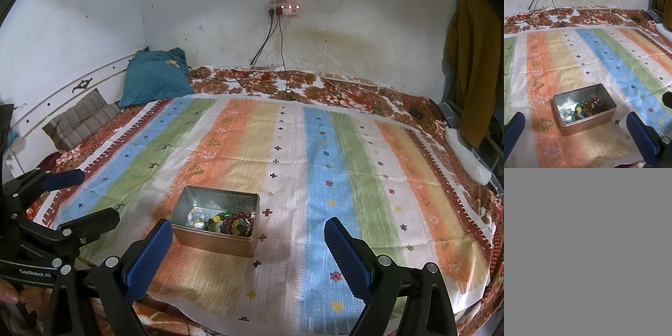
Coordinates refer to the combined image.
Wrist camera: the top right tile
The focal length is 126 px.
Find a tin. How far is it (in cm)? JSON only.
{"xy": [594, 123], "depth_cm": 29.9}
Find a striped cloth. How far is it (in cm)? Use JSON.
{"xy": [540, 58], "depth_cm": 54.1}
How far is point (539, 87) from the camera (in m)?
0.41
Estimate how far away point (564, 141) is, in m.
0.28
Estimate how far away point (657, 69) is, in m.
0.54
